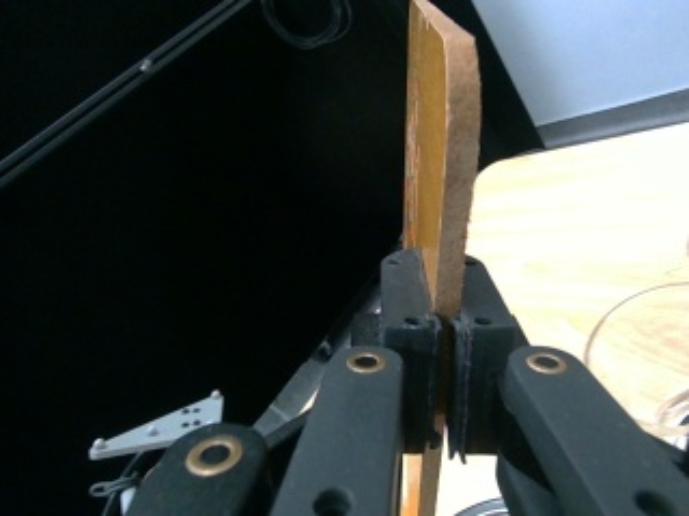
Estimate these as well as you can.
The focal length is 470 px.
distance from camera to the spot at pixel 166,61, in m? 1.178 m
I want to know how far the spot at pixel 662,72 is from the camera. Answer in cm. 131.1 cm
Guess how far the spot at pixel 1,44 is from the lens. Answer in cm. 102.5 cm
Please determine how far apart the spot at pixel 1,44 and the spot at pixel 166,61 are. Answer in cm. 31.4 cm
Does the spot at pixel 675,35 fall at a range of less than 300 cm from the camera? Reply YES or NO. YES
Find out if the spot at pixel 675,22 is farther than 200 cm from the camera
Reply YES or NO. NO
